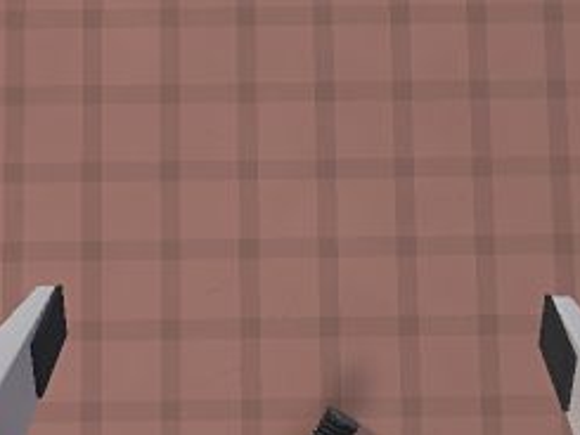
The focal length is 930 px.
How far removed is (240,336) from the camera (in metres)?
0.40

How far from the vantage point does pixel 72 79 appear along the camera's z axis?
1.295 feet

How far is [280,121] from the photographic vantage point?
15.65 inches

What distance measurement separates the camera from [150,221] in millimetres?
395
